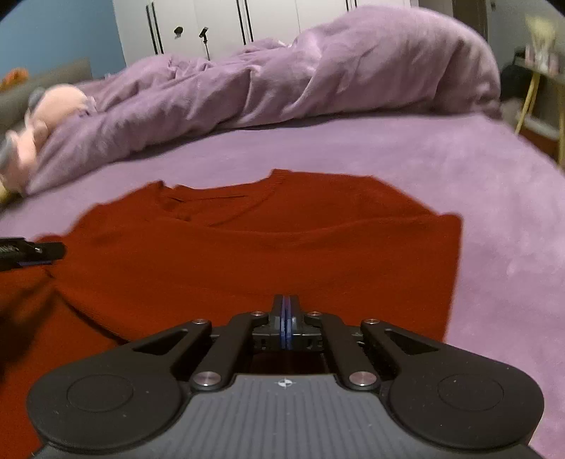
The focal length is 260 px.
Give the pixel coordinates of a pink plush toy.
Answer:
(42, 123)

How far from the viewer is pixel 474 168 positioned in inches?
10.23

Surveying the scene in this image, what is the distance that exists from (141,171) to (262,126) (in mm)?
246

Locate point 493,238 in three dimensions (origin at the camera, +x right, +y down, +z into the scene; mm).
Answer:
(182, -1, 177)

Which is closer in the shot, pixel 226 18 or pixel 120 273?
pixel 120 273

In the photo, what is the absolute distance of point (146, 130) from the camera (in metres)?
0.471

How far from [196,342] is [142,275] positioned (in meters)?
0.151

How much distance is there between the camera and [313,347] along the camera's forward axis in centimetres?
9.4

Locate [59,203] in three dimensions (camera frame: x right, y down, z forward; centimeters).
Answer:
(-50.4, -8.0, 42.3)

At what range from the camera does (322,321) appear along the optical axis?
9.7 cm

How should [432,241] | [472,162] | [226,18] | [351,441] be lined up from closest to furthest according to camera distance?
[351,441] < [432,241] < [472,162] < [226,18]

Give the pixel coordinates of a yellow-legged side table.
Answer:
(528, 99)

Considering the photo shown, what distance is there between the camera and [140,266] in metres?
0.203

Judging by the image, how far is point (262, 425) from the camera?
4.2 centimetres

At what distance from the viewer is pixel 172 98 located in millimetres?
440

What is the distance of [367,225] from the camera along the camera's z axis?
7.76 inches

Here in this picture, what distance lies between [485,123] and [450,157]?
0.742ft

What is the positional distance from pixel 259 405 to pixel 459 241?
186 millimetres
